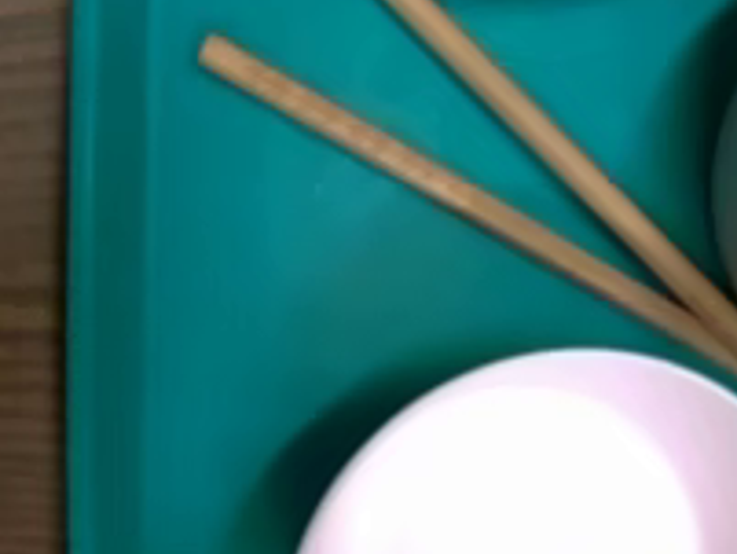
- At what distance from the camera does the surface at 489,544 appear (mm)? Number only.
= 277
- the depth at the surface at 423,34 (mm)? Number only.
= 277
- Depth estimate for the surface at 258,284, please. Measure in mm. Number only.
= 275
